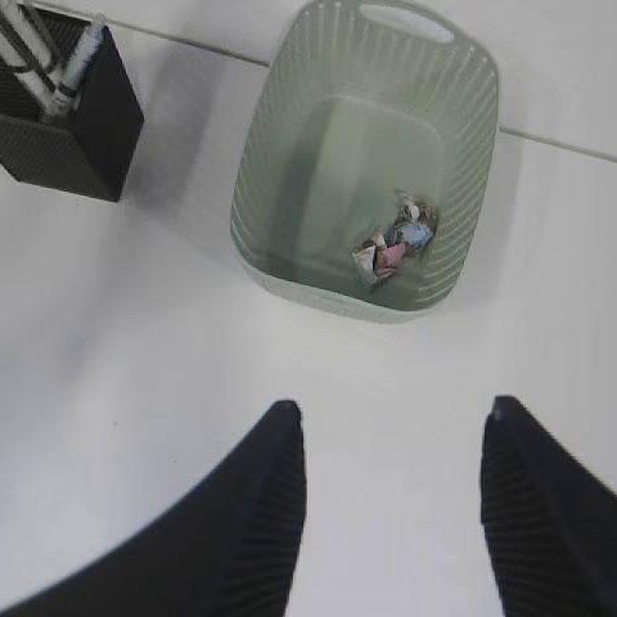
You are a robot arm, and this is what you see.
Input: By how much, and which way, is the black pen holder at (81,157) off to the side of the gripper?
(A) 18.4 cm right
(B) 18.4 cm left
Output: B
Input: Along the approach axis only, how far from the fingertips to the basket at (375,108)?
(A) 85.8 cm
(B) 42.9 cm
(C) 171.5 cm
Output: B
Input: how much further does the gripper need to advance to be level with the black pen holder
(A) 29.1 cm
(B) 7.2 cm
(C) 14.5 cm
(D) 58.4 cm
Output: A
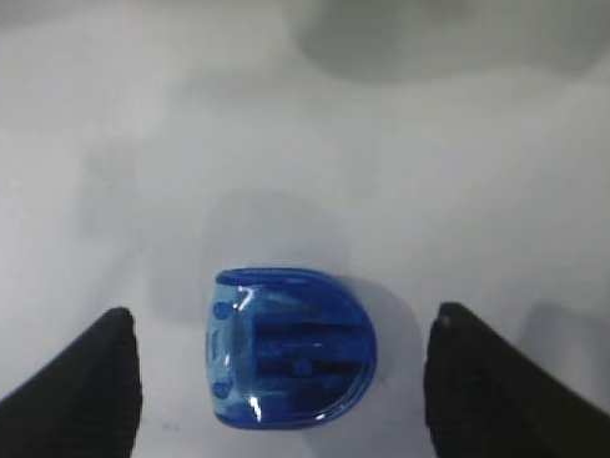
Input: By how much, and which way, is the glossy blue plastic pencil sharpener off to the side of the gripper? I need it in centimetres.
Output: 0.3 cm right
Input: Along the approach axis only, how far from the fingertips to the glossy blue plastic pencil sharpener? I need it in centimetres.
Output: 1.9 cm
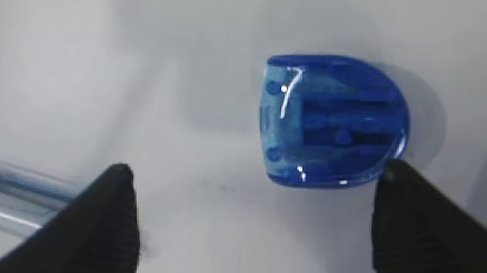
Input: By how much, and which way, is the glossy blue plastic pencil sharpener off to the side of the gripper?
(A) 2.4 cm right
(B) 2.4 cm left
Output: A
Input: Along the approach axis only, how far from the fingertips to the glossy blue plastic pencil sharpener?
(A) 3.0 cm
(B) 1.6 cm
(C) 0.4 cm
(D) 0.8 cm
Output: A
